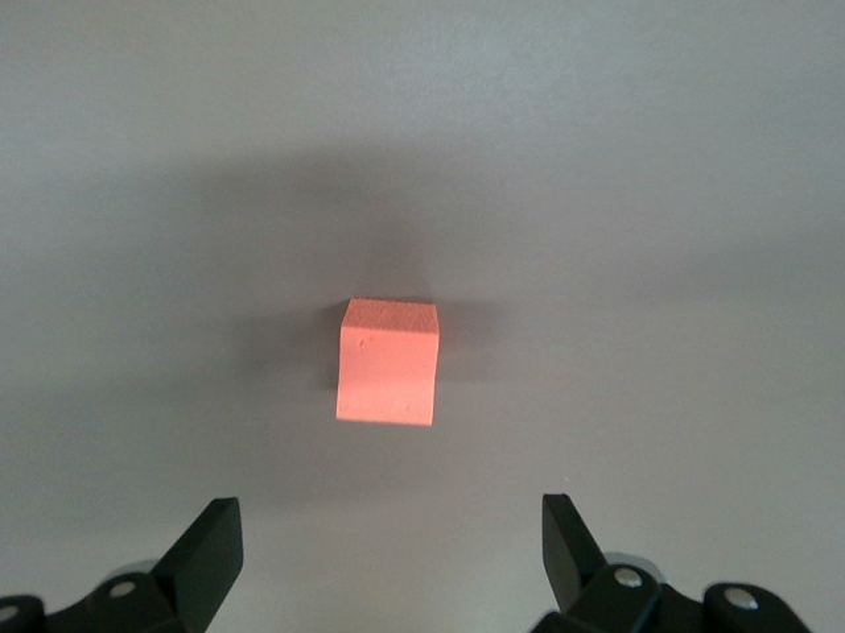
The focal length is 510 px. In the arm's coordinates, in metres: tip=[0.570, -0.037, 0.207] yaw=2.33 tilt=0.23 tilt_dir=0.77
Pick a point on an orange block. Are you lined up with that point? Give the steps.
Orange block: at (388, 336)
Going straight down, the gripper lands at: (405, 320)
Error right in the picture: about -0.010 m
Error up in the picture: about -0.006 m
Picture right, in the arm's axes = (cos(yaw), sin(yaw)) = (cos(2.33), sin(2.33)) = (-0.688, 0.725)
Picture up, in the arm's axes = (-sin(yaw), cos(yaw)) = (-0.725, -0.688)
Move = error right * picture right + error up * picture up = -0.010 * (-0.688, 0.725) + (-0.006) * (-0.725, -0.688) = (0.011, -0.003) m
Goal = tip + move = (0.570, -0.037) + (0.011, -0.003) = (0.581, -0.040) m
Distance to move = sqrt(0.011^2 + (-0.003)^2) = 0.011 m
Lined up (within 0.02 m)? 0.011 < 0.02, so yes
